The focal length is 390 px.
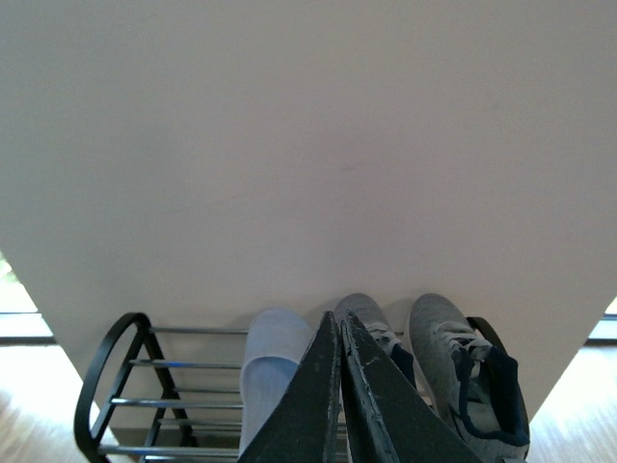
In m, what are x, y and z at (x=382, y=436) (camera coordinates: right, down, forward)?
(0.012, 0.033, 0.063)

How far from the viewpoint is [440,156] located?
429 mm

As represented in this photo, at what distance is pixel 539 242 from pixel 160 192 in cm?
48.7

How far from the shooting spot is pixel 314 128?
1.351ft

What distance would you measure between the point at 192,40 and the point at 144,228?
242 millimetres

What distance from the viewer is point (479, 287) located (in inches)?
21.51

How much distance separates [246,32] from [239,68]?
0.033 meters

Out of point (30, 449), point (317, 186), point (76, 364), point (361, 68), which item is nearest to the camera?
point (361, 68)

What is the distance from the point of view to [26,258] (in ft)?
1.737

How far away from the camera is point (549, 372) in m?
0.665

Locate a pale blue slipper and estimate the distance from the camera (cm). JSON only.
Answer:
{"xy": [273, 371], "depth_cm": 48.6}

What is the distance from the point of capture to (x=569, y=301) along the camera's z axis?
56.2 centimetres

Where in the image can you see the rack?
(115, 371)

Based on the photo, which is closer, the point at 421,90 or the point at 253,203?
the point at 421,90

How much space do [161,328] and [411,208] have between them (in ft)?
1.324

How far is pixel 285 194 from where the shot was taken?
0.461 meters

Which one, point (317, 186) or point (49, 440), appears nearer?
point (317, 186)

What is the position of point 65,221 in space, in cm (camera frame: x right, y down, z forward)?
(-31.4, -1.9, 49.0)

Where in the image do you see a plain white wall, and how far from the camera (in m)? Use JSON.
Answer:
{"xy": [309, 145], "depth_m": 0.423}

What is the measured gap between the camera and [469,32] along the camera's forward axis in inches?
14.00
